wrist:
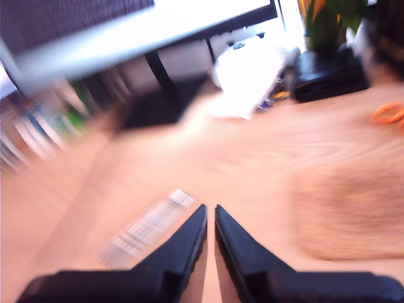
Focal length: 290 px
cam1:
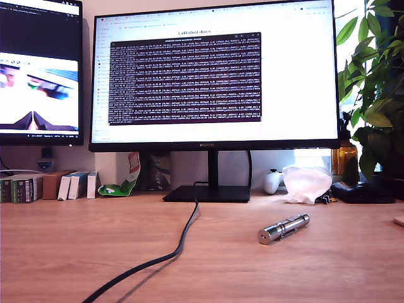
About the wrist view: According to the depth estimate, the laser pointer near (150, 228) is 32.5 cm from the camera.
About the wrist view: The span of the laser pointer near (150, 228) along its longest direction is 11.7 cm.
